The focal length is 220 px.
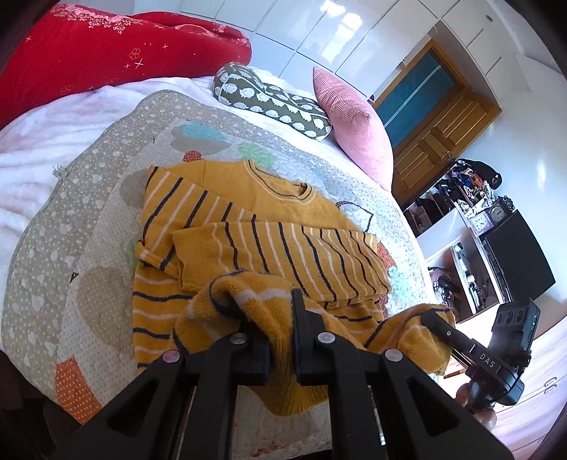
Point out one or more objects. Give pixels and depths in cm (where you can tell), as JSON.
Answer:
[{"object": "pink pillow", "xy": [353, 124], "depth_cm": 52.4}, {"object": "red blanket", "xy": [106, 52]}, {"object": "green patterned cushion", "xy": [268, 99], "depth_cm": 55.1}]

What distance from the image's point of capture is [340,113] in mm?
563

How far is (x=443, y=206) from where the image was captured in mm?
1753

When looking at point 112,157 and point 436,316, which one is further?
point 112,157

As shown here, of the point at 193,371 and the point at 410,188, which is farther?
the point at 410,188

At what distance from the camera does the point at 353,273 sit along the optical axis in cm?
33.6

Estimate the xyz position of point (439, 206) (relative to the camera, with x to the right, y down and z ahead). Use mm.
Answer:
(1628, -324, 1800)

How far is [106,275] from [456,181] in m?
2.50

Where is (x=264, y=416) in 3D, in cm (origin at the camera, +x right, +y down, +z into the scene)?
(-1.9, 19.2, 17.6)

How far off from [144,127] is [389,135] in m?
3.39

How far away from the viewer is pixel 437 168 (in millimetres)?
2052

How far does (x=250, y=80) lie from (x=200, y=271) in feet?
1.84

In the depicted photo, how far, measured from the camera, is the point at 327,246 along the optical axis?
1.120 ft

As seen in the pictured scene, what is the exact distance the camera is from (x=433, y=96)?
6.880 ft

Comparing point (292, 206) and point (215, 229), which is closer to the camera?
point (215, 229)

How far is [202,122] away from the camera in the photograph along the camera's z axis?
1.343 ft

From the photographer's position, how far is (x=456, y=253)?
1294mm

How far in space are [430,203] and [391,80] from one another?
160.1 cm
